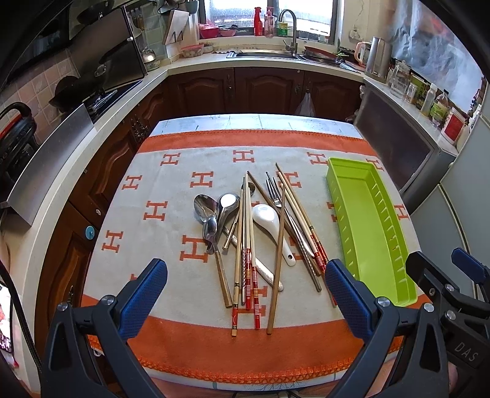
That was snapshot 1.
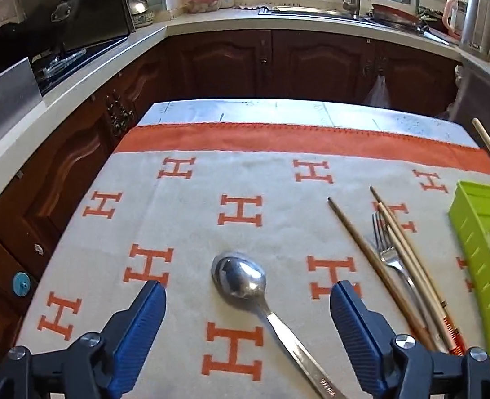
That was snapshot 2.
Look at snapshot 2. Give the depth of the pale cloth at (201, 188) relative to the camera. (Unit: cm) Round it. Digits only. 33
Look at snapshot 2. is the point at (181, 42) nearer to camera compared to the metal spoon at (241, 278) No.
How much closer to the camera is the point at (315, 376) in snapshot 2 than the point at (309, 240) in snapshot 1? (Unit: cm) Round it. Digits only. 12
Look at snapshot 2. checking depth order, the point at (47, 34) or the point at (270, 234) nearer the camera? point at (270, 234)
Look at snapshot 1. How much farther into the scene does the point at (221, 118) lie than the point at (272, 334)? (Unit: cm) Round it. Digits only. 32
